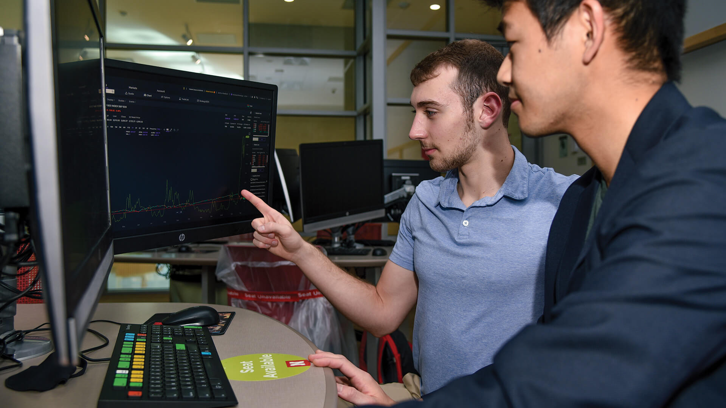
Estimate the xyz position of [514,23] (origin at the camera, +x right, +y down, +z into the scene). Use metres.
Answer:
(0.23, -0.27, 0.71)

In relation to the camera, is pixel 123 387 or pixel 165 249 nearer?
pixel 123 387

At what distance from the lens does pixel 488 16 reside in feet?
15.8

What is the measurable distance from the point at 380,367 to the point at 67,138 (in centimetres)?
173

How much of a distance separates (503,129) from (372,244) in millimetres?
1768

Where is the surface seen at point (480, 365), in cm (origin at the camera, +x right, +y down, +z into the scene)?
(27, 38, 111)

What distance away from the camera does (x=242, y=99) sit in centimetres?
116

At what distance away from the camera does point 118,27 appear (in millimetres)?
4648

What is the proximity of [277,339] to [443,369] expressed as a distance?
0.42 meters

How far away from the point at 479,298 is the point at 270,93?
0.73 meters

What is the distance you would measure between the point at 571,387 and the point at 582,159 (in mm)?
3657

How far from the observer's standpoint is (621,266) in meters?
0.46

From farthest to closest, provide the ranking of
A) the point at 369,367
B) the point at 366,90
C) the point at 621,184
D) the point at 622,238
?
the point at 366,90 > the point at 369,367 > the point at 621,184 > the point at 622,238

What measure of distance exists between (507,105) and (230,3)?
13.8ft

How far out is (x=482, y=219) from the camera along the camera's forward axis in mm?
1183

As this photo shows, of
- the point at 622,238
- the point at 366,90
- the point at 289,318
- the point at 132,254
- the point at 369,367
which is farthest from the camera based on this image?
the point at 366,90

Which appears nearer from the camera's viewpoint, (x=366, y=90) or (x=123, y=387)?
(x=123, y=387)

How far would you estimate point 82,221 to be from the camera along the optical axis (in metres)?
0.59

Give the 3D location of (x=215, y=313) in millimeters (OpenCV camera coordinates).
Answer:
(-337, 250, 1085)

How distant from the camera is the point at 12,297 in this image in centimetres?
90

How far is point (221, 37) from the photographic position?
4.77 meters

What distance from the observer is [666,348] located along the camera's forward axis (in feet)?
1.40

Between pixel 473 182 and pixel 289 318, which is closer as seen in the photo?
pixel 473 182
